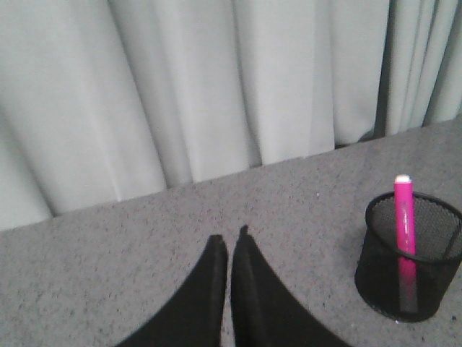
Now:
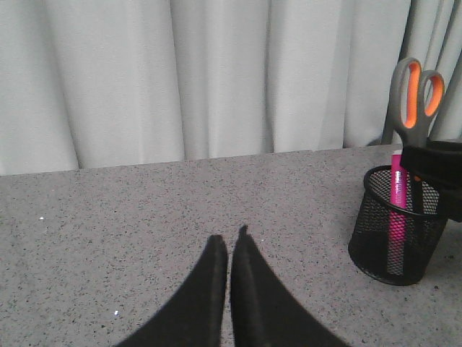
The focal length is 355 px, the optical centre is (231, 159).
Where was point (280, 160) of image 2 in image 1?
[270, 175]
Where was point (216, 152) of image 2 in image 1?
[200, 174]
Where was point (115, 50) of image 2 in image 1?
[68, 87]
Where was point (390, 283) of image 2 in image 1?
[404, 321]
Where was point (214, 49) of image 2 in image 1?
[182, 70]
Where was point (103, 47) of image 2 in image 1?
[54, 85]
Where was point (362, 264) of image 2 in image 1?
[373, 301]
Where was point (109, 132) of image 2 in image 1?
[78, 173]
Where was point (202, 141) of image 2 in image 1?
[183, 165]
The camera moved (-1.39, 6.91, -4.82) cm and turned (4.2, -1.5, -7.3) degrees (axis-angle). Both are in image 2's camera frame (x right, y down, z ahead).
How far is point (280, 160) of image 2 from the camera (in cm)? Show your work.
Same point in image 1: (270, 175)
Lens distortion: small
Without the rotation = (270, 175) rotated by (-4.2, 1.5, 7.3) degrees = (276, 207)
Shift in y = 207 - 160 = 47 px
Pixels from centre = 207 - 159 = 48 px
Depth = (focal length * move down - pixels from centre * move ahead) / shift = (355 * 6.91 - 48 * (-4.82)) / 47 = (2453.05 - (-231.36)) / 47 = 2684.41 / 47 = 57.1 cm
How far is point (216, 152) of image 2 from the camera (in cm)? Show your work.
Same point in image 1: (200, 174)
Lens distortion: small
Without the rotation = (200, 174) rotated by (-4.2, 1.5, 7.3) degrees = (206, 197)
Shift in y = 197 - 152 = 45 px
Pixels from centre = 197 - 159 = 38 px
Depth = (focal length * move down - pixels from centre * move ahead) / shift = (355 * 6.91 - 38 * (-4.82)) / 45 = (2453.05 - (-183.16)) / 45 = 2636.21 / 45 = 58.6 cm
